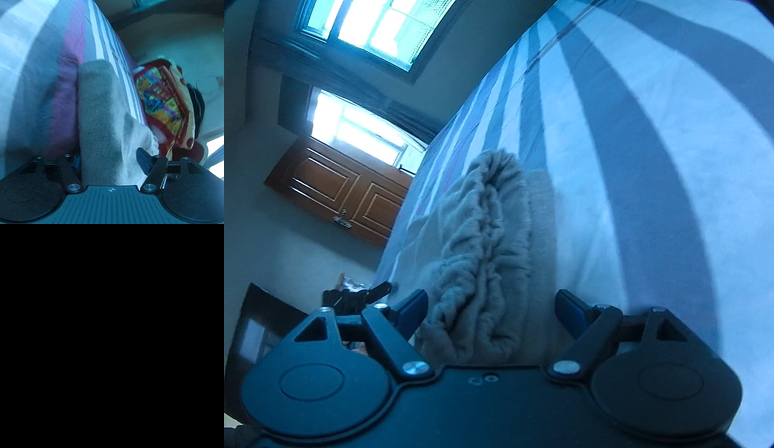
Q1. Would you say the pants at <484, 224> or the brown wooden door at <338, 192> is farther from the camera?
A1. the brown wooden door

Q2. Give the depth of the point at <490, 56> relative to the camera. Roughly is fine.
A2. roughly 1.4 m

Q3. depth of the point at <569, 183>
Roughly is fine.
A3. roughly 0.2 m

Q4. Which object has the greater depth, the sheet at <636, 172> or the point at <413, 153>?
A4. the point at <413, 153>

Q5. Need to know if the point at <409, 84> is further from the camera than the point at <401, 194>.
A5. no

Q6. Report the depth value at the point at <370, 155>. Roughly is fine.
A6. roughly 2.5 m

